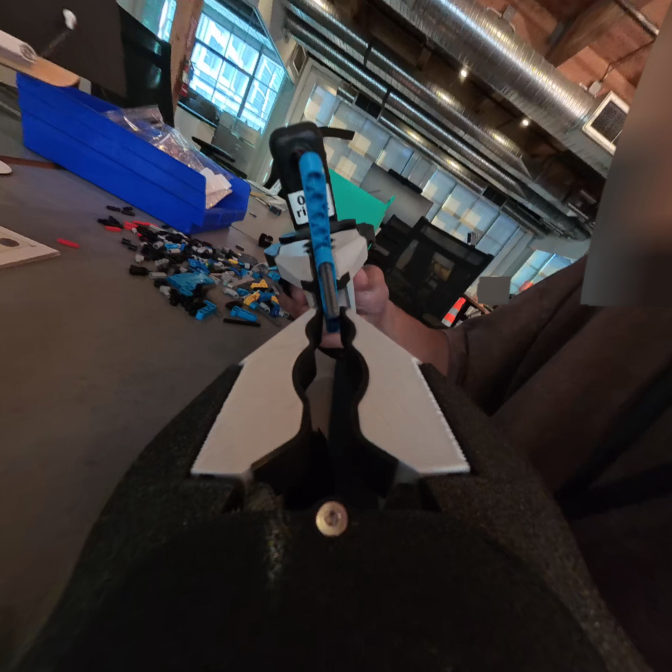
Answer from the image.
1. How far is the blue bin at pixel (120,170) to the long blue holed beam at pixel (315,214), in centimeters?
approx. 50.3 centimeters
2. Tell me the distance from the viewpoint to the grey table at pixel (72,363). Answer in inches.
approx. 7.6 inches
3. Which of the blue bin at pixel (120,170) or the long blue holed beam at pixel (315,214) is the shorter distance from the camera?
the long blue holed beam
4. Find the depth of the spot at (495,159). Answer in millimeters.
approx. 4659 millimeters
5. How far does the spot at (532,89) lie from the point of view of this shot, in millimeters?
approx. 2828 millimeters
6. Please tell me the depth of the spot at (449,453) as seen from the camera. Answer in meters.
approx. 0.067 meters
